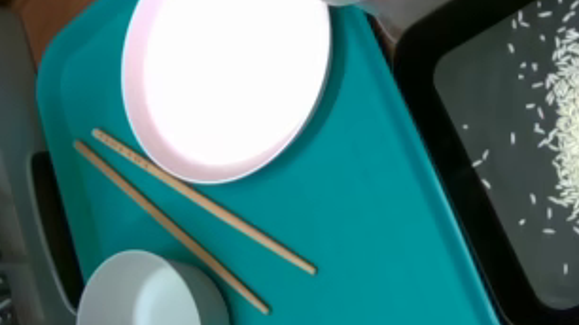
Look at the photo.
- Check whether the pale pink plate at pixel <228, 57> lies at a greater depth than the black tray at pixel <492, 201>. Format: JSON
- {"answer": true}
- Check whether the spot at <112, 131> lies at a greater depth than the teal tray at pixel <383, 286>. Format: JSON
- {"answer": true}
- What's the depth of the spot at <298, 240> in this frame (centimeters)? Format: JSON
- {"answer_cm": 42.0}
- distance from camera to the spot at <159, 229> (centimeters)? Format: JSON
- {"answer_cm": 48.6}
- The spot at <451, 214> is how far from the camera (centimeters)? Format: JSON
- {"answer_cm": 34.8}
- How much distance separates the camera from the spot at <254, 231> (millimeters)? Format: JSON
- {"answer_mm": 432}
